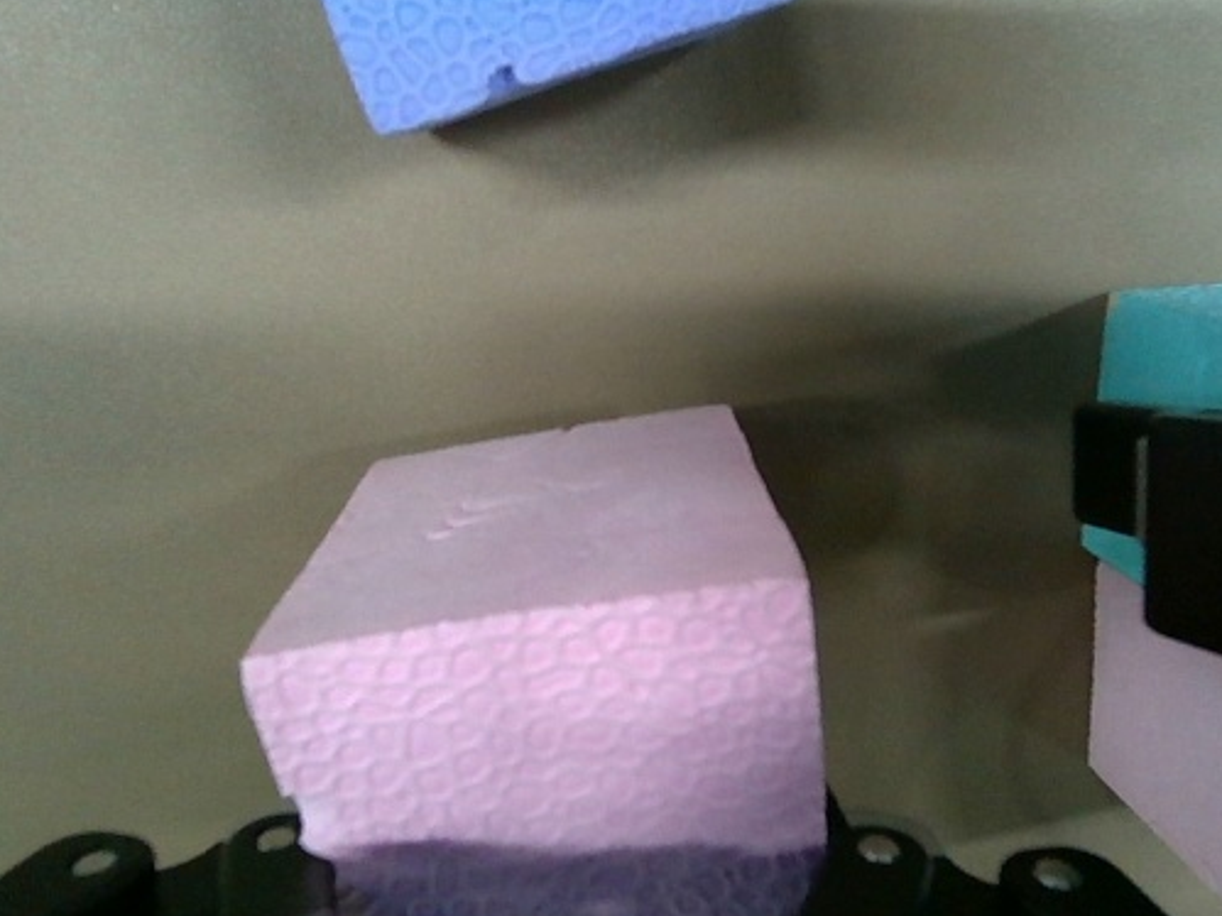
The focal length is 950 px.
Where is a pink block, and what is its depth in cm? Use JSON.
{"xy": [542, 640], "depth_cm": 9.5}
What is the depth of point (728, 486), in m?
0.12
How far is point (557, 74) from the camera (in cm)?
11.9
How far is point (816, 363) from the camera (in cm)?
20.1
